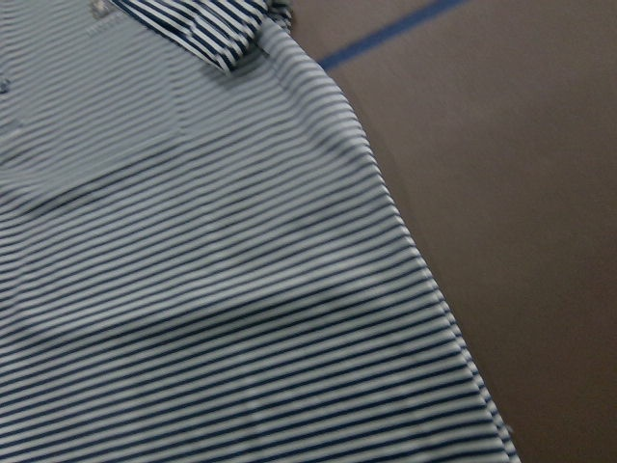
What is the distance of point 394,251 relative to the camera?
0.23m

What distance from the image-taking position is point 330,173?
252 mm

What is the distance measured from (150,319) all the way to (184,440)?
71 mm

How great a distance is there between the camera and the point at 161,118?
29.7 cm

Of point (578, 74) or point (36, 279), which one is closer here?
point (578, 74)

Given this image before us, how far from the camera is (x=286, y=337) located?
0.790 feet

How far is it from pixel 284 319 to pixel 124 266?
0.11 meters

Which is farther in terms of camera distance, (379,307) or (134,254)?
(134,254)

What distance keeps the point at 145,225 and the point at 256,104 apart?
0.10m

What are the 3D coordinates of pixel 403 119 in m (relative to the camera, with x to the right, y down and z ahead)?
(0.053, -0.063, 0.252)

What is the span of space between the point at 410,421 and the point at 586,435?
77 millimetres

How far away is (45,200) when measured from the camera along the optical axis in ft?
1.01

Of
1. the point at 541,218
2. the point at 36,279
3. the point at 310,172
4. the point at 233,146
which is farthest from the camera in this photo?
the point at 36,279

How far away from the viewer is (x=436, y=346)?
217mm

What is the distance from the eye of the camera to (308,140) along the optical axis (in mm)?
260

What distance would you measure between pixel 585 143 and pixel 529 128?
0.089 feet

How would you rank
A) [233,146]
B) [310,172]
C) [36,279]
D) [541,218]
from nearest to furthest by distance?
1. [541,218]
2. [310,172]
3. [233,146]
4. [36,279]

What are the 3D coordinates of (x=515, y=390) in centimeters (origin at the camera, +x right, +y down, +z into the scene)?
(9.6, 7.5, 20.9)

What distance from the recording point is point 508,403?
208 mm

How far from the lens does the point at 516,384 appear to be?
0.687 feet

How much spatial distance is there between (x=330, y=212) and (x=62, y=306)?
0.18 metres

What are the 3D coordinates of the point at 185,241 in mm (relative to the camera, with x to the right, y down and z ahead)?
(-75, 7, 271)

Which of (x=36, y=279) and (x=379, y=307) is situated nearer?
(x=379, y=307)
